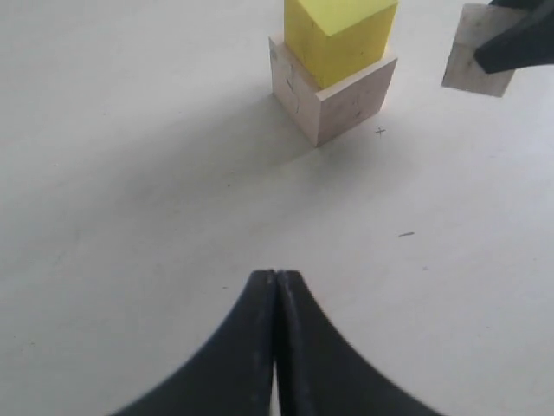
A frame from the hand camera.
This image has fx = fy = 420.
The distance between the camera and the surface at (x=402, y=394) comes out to 64mm.
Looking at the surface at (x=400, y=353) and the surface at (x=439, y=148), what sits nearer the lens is the surface at (x=400, y=353).
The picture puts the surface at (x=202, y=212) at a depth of 391mm.
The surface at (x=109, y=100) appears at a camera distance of 446mm.
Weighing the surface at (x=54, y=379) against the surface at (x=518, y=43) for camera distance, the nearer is the surface at (x=518, y=43).
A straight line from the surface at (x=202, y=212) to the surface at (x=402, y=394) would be 338mm long.
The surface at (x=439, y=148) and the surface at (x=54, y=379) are 385mm apart.
